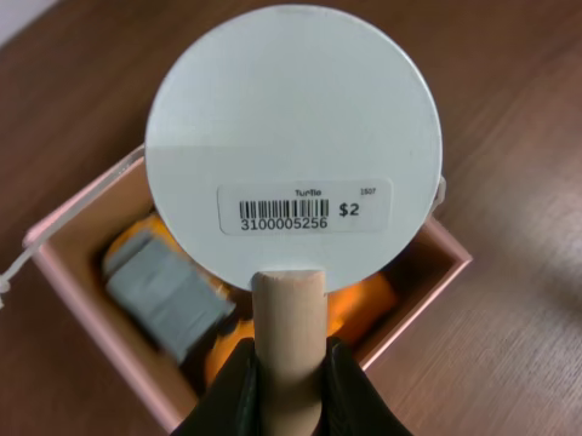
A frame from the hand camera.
Input: The point at (70, 351) vs the point at (143, 252): is the first one farther from the camera?
Output: Yes
Input: Checking: how far is the point at (266, 402) from my camera right now? Answer in cm.
Output: Approx. 8.0 centimetres
Input: What is the depth value of the point at (437, 21)? Answer in cm.
Output: Approx. 39.5 centimetres
Input: distance camera the point at (471, 166)
Answer in cm.
Output: Approx. 35.6 centimetres
Input: Compute the depth of the point at (10, 366) in camera coordinates. Answer in cm.
Output: Approx. 30.4 centimetres
